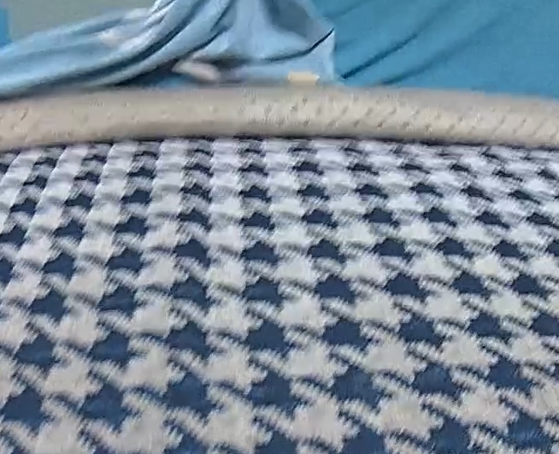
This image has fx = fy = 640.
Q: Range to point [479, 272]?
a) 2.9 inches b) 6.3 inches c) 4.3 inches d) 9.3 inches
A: d) 9.3 inches
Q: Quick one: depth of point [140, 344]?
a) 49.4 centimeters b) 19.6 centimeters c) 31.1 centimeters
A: b) 19.6 centimeters
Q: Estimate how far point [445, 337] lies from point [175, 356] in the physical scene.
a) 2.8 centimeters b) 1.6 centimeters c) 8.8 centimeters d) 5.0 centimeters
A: c) 8.8 centimeters
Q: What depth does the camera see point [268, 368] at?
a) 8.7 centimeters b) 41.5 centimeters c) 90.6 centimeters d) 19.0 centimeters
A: d) 19.0 centimeters
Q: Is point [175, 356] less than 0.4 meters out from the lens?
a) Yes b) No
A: a) Yes
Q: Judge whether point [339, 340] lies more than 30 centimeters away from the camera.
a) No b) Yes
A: a) No
